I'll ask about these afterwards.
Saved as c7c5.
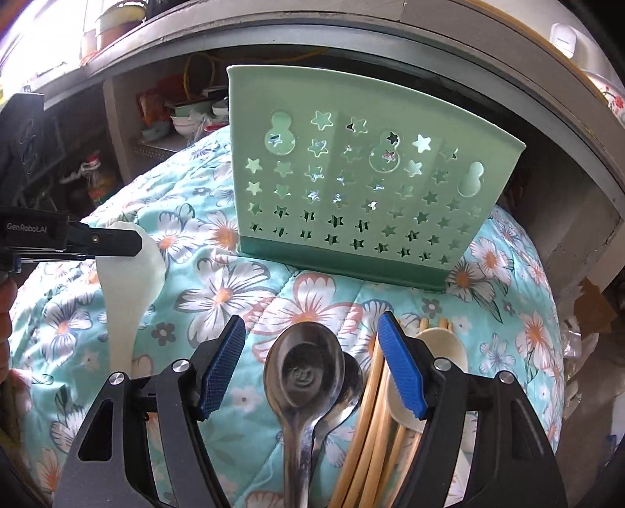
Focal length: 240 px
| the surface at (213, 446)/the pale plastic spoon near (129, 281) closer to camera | surface at (213, 446) |
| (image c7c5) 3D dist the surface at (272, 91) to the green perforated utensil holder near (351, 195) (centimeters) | 8.0 |
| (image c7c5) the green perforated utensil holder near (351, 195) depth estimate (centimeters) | 14.7 |
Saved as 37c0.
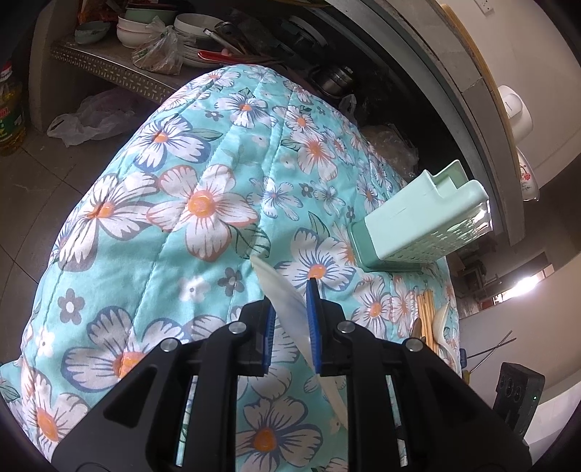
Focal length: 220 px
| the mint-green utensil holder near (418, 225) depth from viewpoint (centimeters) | 17.9 |
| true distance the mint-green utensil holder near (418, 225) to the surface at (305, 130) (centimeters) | 17.5 |
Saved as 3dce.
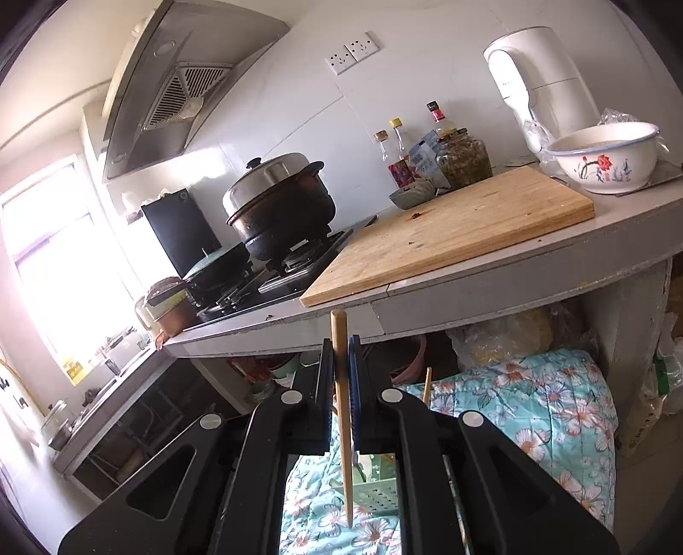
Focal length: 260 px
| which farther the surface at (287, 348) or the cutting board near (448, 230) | surface at (287, 348) |
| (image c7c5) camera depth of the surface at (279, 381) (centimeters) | 12.4 |
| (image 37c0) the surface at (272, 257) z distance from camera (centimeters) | 15.2 |
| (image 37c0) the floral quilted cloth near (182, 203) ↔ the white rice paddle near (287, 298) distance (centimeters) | 8.7 |
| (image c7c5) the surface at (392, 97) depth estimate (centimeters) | 9.9 |
